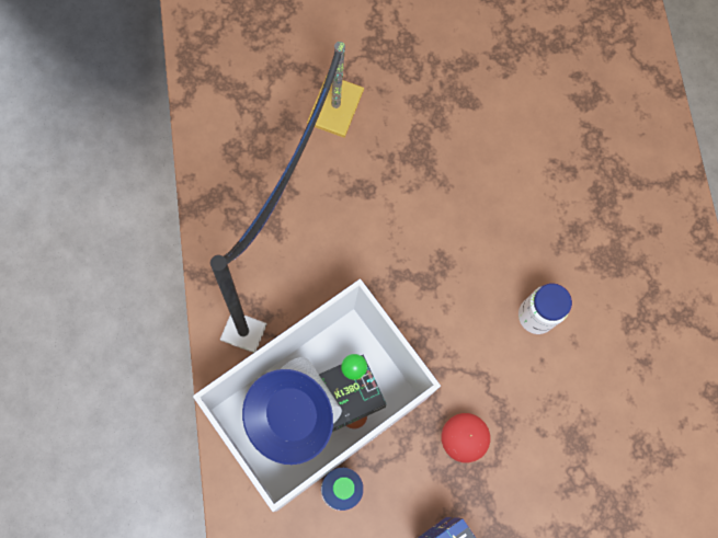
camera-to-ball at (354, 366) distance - 133 centimetres
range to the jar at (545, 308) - 139 centimetres
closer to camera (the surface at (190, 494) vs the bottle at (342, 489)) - The bottle at (342, 489)
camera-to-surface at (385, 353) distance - 147 centimetres
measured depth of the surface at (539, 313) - 140 centimetres
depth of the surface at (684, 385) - 149 centimetres
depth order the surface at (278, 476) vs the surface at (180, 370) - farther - The surface at (180, 370)
